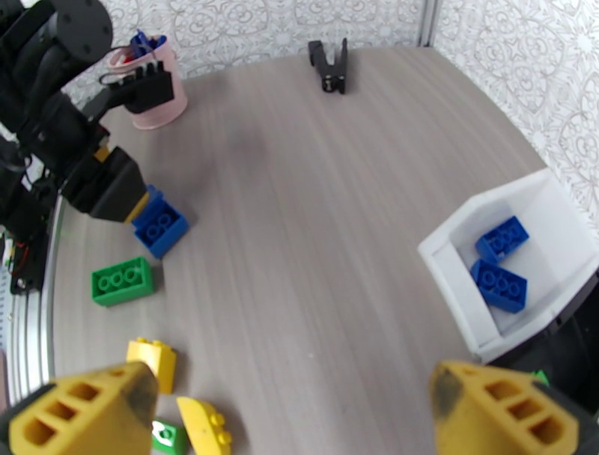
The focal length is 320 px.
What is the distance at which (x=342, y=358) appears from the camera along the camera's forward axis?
0.785 ft

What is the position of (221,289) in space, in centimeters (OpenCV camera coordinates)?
(-6.8, 5.4, 27.4)

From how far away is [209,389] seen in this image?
22.6 centimetres

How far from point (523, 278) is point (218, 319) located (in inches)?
11.55

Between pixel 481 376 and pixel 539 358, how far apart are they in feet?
0.831

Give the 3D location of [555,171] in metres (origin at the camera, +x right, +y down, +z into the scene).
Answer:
(0.426, -0.095, 0.360)

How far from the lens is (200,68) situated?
534 mm

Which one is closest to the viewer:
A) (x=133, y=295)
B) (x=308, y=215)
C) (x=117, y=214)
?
(x=117, y=214)

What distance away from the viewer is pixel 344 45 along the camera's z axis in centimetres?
45.3

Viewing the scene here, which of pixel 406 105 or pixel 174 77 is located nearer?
pixel 174 77

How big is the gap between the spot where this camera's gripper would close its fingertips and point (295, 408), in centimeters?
15.9

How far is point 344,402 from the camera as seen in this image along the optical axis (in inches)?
8.64

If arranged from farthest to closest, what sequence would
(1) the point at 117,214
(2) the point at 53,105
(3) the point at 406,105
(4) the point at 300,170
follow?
(3) the point at 406,105 > (4) the point at 300,170 > (1) the point at 117,214 > (2) the point at 53,105

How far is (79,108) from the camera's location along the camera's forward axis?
46.2 centimetres

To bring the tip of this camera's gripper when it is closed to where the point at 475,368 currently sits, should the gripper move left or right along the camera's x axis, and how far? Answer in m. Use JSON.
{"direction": "right", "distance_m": 0.054}

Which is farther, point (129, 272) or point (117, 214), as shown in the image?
point (129, 272)

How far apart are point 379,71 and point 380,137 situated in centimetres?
17.8

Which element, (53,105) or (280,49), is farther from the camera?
(280,49)

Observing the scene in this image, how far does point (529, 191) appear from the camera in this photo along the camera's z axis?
246 mm

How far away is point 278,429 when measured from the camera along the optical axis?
0.209 m

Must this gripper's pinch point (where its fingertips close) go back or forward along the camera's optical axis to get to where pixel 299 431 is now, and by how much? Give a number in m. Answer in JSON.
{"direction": "forward", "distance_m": 0.118}

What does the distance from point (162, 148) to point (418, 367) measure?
0.385m

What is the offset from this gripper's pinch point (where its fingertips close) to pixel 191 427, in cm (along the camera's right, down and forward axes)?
(-7.9, 9.5, 9.2)

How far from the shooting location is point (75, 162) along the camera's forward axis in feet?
0.642

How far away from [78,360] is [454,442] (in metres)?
0.322

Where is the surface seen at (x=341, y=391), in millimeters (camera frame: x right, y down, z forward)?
(36, 129, 225)

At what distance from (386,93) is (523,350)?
39.2 cm
